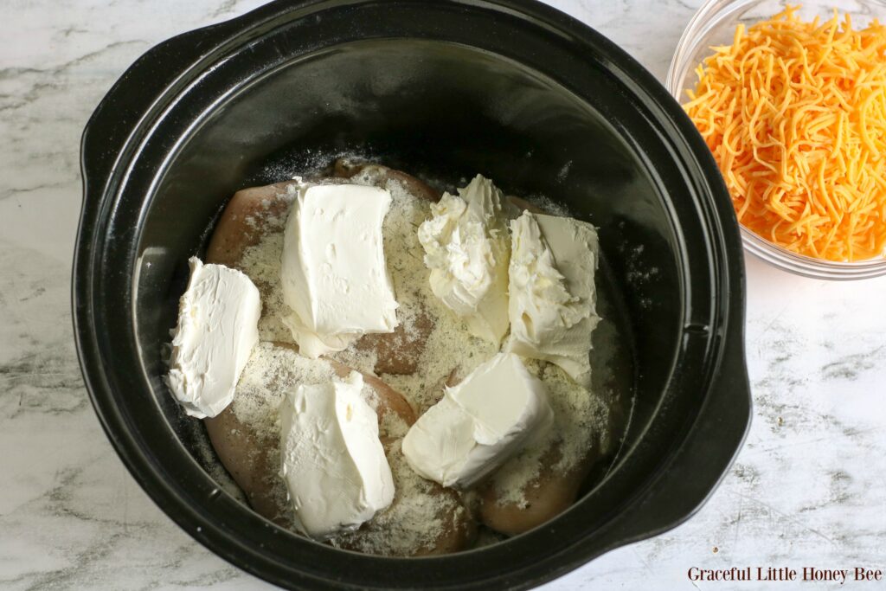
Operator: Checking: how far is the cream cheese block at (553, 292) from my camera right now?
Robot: 44.3 cm
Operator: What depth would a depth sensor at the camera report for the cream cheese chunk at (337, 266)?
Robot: 44.6 cm
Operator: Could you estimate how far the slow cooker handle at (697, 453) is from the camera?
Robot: 38.5 cm
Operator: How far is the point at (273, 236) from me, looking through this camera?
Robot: 47.6 cm
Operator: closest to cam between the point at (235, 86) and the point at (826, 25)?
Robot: the point at (235, 86)
